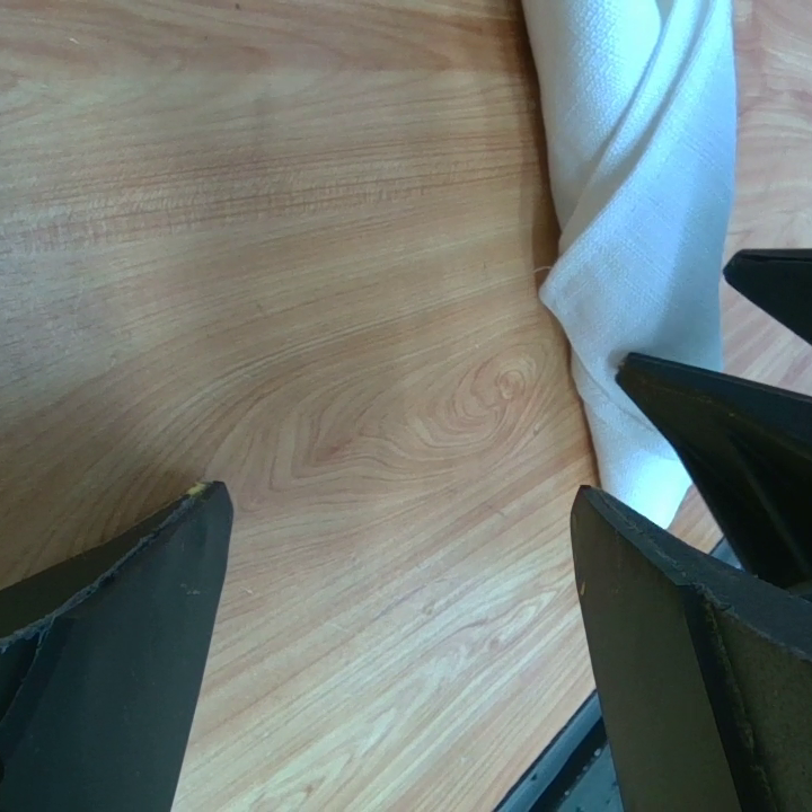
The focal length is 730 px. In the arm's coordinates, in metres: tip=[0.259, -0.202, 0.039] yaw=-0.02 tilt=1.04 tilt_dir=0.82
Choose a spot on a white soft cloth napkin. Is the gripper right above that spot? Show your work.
White soft cloth napkin: at (632, 54)
Spot straight below the gripper: (291, 476)
Gap right in the image ≈ 0.089 m
Gap up in the image ≈ 0.106 m
Image right, in the arm's axes = (cos(yaw), sin(yaw)) = (cos(-0.02), sin(-0.02)) = (1.000, -0.020)
Image up, in the arm's axes = (-sin(yaw), cos(yaw)) = (0.020, 1.000)
Move = gap right × image right + gap up × image up = 0.089 × (1.000, -0.020) + 0.106 × (0.020, 1.000) = (0.091, 0.104) m
Goal = tip + move = (0.259, -0.202) + (0.091, 0.104) = (0.350, -0.098) m
Distance to move = √(0.091² + 0.104²) = 0.138 m
Lined up (within 0.02 m)? 0.138 ≥ 0.02, so no
